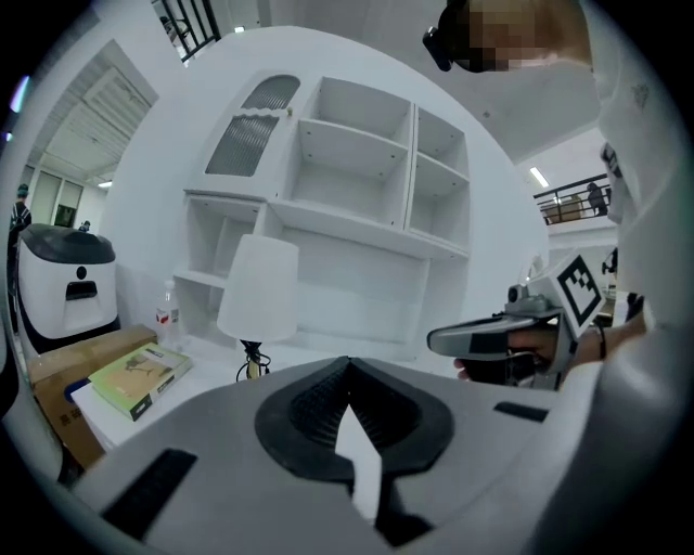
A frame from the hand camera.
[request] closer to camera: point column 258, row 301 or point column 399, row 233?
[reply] point column 258, row 301
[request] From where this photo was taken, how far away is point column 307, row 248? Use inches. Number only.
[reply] 26.6
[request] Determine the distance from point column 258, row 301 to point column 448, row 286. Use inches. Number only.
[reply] 26.5
